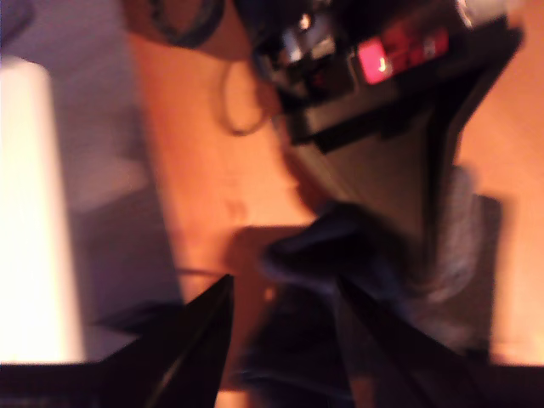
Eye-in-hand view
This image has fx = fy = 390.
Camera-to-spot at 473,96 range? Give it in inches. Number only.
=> 4.0
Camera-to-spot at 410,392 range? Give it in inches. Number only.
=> 2.9
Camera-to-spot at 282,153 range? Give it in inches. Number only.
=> 10.9
